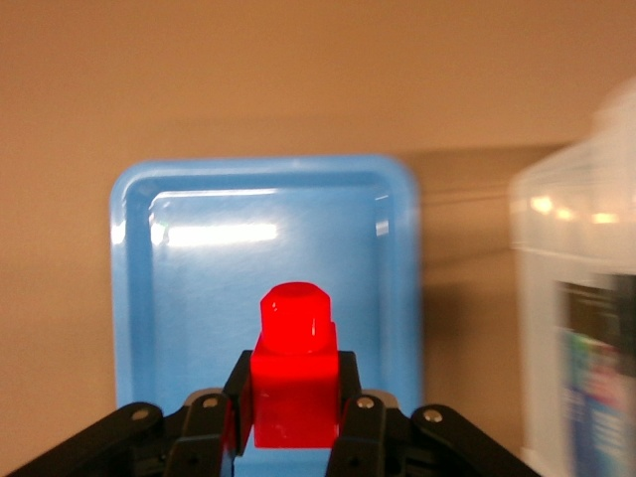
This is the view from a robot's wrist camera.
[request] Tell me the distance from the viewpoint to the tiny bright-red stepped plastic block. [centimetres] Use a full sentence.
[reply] The tiny bright-red stepped plastic block appears at a camera distance of 13.2 cm.
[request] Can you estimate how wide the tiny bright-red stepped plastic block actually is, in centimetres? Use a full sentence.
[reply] The tiny bright-red stepped plastic block is approximately 3.1 cm in width.
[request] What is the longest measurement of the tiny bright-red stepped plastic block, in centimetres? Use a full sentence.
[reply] The longest side of the tiny bright-red stepped plastic block is approximately 6.0 cm.
